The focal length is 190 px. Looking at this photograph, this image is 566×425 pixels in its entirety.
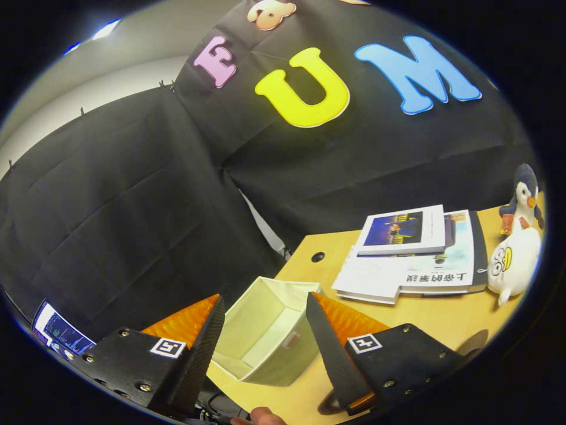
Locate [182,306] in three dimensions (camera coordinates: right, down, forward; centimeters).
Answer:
(-51.8, 56.2, 80.2)

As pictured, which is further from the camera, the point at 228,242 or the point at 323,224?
the point at 228,242

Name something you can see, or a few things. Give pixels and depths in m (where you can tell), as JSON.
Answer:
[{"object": "storage box", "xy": [267, 336], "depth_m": 0.433}, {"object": "penguin plush toy", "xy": [525, 200]}, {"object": "bench", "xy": [430, 321]}]

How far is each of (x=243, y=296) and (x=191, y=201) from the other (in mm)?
735

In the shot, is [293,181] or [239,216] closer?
[293,181]

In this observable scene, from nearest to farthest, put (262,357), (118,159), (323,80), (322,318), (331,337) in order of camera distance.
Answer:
(331,337), (322,318), (262,357), (323,80), (118,159)

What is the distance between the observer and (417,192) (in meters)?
0.543

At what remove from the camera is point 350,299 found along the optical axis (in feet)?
1.448

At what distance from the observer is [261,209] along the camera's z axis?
105.3 centimetres

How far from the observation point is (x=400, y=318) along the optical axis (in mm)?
304

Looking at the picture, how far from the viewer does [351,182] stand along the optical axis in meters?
0.685

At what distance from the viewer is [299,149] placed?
73.4cm

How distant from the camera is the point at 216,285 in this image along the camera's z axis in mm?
939

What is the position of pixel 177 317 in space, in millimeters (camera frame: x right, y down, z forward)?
(-64, 74, 89)

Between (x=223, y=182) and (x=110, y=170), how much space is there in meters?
0.668

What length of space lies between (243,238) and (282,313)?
0.630 meters

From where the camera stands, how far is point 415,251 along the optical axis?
0.363m

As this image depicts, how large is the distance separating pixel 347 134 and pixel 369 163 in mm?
136
